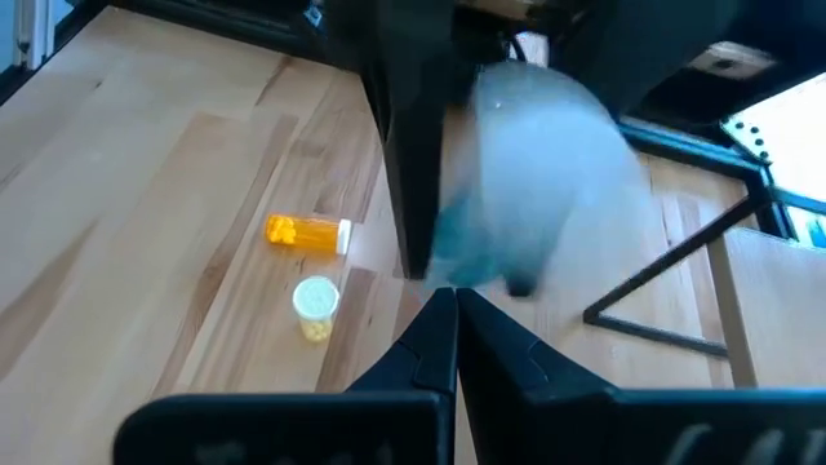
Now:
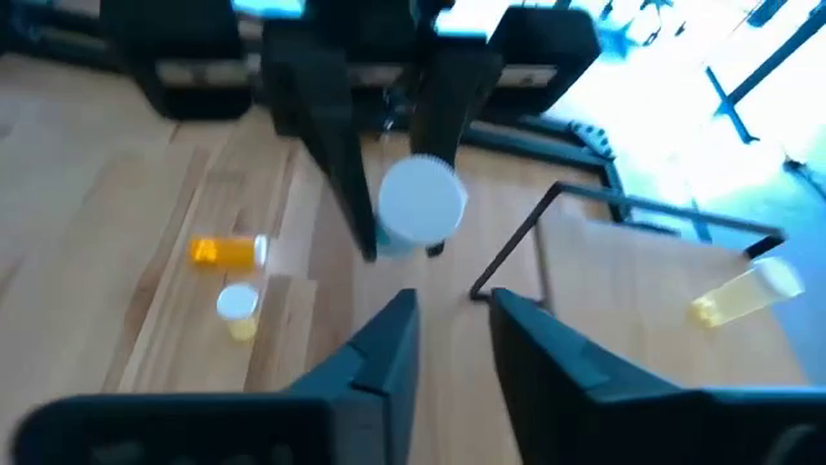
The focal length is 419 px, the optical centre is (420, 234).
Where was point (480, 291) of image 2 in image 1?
[600, 315]
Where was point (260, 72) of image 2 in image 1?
out of view
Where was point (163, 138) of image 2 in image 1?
[249, 101]
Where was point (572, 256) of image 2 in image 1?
[772, 292]
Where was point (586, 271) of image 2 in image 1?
[795, 317]
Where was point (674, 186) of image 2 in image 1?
hidden
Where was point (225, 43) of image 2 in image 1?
moved
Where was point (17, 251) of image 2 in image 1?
[93, 213]
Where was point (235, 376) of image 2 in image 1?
[304, 384]
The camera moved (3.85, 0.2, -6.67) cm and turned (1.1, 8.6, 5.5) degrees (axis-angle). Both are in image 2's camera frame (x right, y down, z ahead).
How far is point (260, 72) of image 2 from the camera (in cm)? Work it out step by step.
Match in image 1: out of view, so can't triangulate
Depth ≈ 15.6 cm
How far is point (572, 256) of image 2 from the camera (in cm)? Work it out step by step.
Match in image 1: (772, 292)
Lens distortion: small
Without the rotation = (772, 292) rotated by (-1.1, -8.6, -5.5) degrees = (680, 266)
Shift in x = 680 - 572 = 108 px
Pixels from centre = 680 - 420 = 260 px
Depth = (focal length * move right - pixels from centre * move ahead) / shift = (419 * 3.85 - 260 * (-6.67)) / 108 = (1613.15 - (-1734.2)) / 108 = 3347.35 / 108 = 31.0 cm
